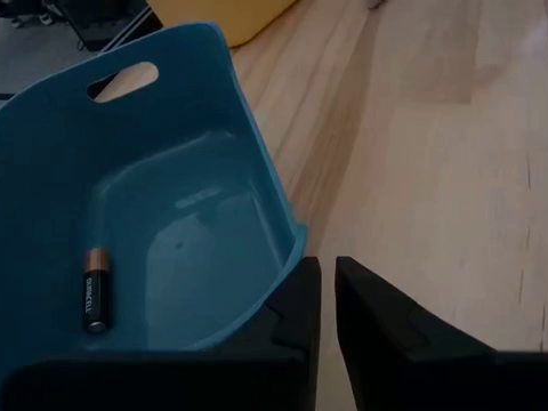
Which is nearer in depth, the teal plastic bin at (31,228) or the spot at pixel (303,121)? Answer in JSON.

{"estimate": "teal plastic bin at (31,228)"}

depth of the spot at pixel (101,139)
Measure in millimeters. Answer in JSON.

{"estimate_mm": 262}

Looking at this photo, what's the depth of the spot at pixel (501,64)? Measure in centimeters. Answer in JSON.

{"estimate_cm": 24.4}

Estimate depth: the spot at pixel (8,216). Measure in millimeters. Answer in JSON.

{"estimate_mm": 200}

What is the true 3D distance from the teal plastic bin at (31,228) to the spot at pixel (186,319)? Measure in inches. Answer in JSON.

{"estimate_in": 4.1}

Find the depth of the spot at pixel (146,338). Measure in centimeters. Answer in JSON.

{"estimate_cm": 19.3}

